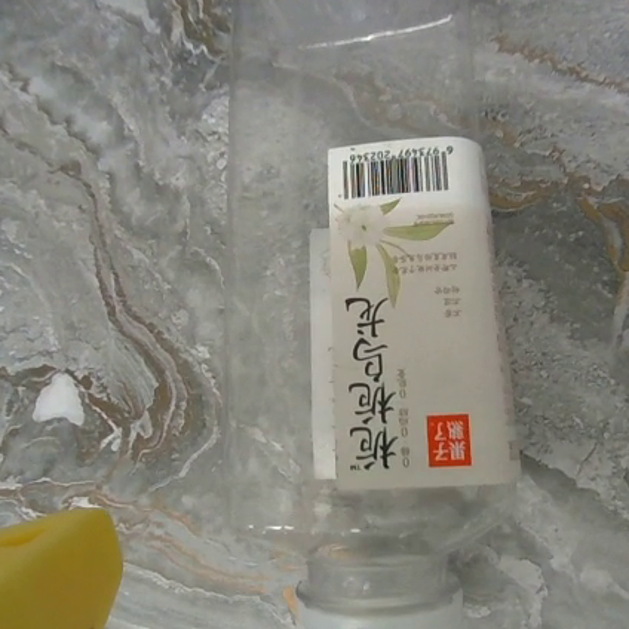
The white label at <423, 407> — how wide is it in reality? 3.7 centimeters
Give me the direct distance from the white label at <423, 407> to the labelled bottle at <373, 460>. 1.6 centimeters
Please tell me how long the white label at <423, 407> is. 7.9 centimeters
